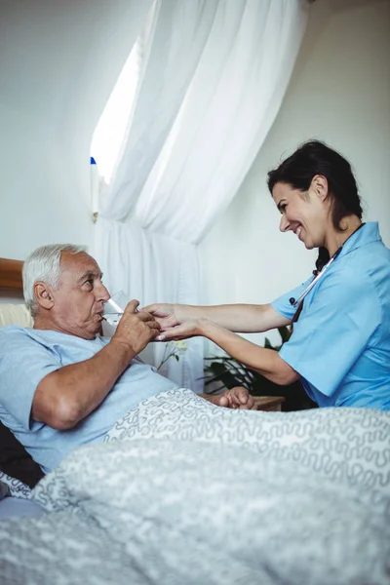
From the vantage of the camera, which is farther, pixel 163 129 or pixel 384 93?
pixel 384 93

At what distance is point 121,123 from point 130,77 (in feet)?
0.69

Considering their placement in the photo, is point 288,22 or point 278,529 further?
point 288,22

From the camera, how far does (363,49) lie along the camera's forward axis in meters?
3.15

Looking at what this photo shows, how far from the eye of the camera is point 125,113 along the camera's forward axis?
2.39 meters

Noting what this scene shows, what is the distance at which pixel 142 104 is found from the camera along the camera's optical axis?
6.86 ft

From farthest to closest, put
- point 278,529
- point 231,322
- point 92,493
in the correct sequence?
point 231,322 > point 92,493 > point 278,529

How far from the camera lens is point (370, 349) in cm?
137

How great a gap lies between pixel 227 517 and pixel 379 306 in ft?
2.68

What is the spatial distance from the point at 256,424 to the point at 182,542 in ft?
1.06

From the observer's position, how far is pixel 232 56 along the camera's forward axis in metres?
2.44

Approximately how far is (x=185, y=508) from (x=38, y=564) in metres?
0.21

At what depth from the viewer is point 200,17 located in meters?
2.11

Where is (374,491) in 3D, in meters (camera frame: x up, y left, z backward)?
(-0.28, -0.25, -0.74)

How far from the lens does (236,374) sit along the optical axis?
9.20ft

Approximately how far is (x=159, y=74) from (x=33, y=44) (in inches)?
18.6

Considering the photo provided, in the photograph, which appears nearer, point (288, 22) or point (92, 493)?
point (92, 493)

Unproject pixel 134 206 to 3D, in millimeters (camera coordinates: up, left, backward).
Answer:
(377, 266, -2342)

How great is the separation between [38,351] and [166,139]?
1322 millimetres

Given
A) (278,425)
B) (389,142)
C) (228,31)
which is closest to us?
(278,425)

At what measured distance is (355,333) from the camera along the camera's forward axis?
1330 mm

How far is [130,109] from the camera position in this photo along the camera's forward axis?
2.30m

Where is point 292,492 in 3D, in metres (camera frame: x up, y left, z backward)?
(-0.26, -0.13, -0.71)
